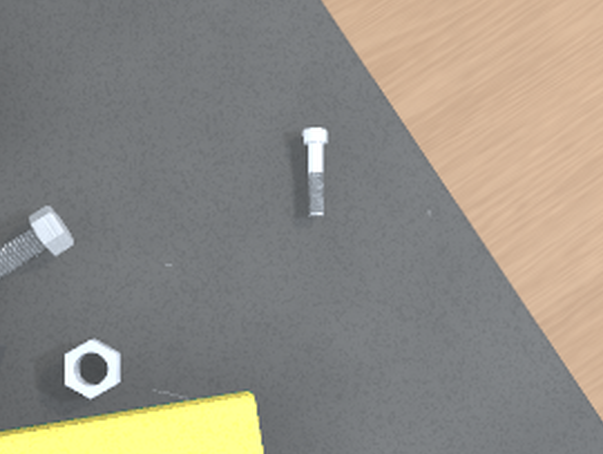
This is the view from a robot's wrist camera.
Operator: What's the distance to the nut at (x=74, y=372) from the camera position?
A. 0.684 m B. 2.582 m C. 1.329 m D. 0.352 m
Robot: D.
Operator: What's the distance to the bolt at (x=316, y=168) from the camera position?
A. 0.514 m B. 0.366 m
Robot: B.
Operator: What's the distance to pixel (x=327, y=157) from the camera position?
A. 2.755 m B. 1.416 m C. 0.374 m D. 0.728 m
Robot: C.
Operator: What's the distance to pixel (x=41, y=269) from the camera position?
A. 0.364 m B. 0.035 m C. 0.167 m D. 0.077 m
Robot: A.
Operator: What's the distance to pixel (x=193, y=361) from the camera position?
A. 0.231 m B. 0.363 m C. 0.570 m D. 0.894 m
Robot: B.
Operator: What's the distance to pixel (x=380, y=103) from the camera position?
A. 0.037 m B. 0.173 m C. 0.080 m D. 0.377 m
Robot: D.
